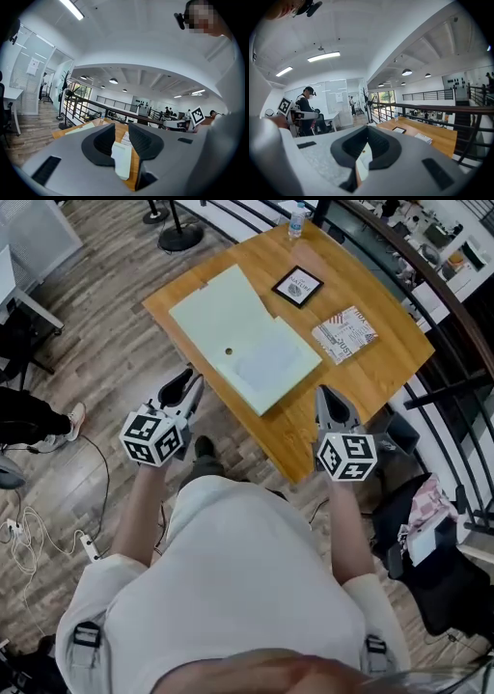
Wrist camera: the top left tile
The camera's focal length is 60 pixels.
Q: which of point (150, 67) and point (116, 126) does the camera see from farther away
A: Point (150, 67).
Q: Point (142, 105) and point (117, 56): distance? Round it.
A: About 6.3 m.
Q: For point (117, 56) and point (119, 100), which is farther from the camera?
A: Point (119, 100).
Q: Check if point (138, 73) is closer to camera than point (142, 105).
A: Yes.
Q: Point (120, 127) closer than 0.4 m to the lens?
A: No.
